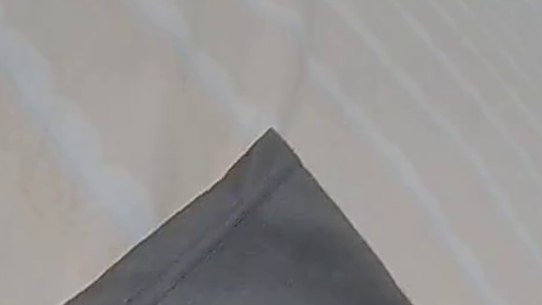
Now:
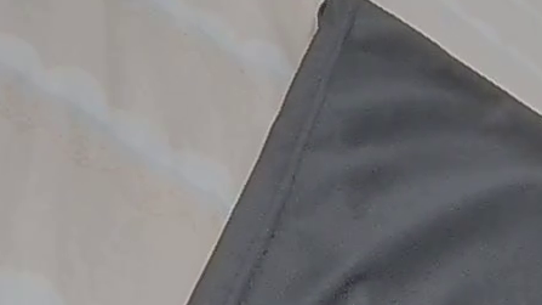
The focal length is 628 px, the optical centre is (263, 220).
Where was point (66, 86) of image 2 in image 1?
out of view
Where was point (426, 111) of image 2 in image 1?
out of view
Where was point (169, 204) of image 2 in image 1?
out of view
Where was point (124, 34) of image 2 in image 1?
out of view
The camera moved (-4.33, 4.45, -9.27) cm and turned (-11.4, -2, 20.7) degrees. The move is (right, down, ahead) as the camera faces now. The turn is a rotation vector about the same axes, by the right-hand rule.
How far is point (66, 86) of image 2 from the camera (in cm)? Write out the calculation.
Same point in image 1: out of view, so can't triangulate
Depth by eye ≈ 22.3 cm
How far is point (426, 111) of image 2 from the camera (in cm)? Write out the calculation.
Same point in image 1: out of view, so can't triangulate
Depth by eye ≈ 28.8 cm
